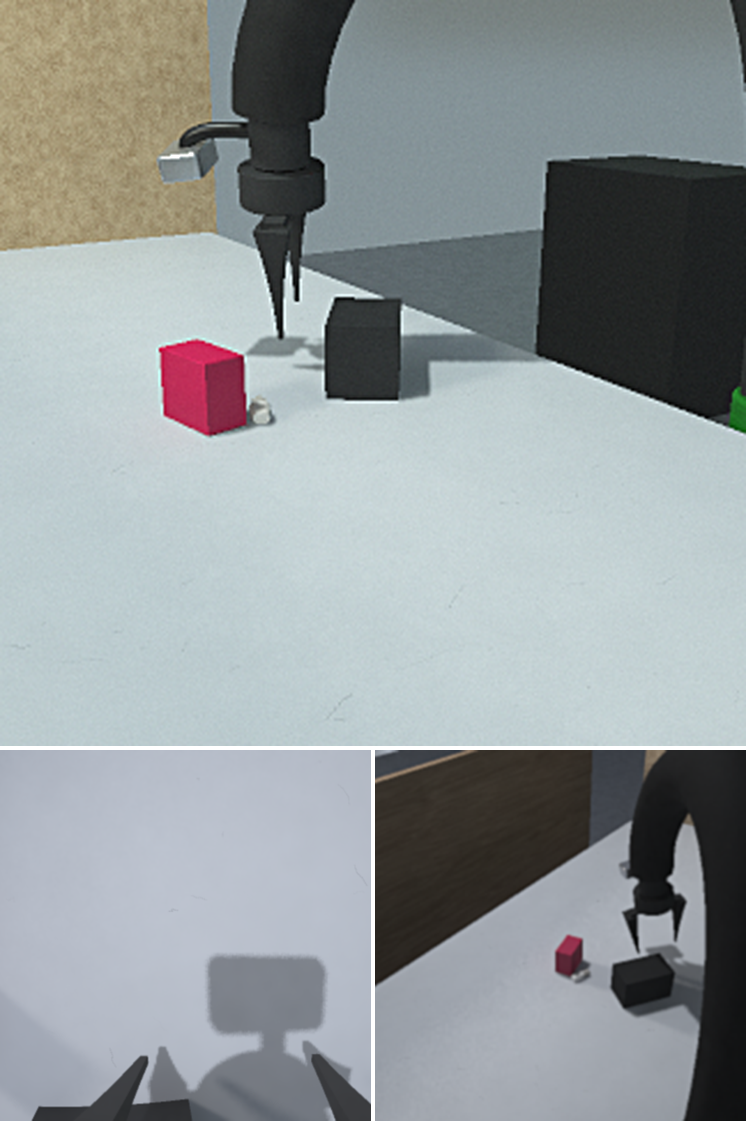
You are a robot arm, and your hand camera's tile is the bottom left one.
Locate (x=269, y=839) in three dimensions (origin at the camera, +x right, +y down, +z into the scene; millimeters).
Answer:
(45, -53, 169)

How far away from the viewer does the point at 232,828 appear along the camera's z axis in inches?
6.60

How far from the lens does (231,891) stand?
0.565 feet

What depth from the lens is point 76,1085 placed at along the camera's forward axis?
0.597 feet

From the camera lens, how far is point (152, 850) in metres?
0.167

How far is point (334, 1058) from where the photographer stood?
0.625ft

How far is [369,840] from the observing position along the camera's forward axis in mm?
172

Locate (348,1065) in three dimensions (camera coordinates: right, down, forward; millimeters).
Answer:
(110, 91, 192)

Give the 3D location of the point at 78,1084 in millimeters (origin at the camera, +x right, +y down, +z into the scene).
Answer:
(-68, 91, 182)

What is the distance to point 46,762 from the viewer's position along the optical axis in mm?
156

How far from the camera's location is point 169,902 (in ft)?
0.561

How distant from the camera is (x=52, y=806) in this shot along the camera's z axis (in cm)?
16.0
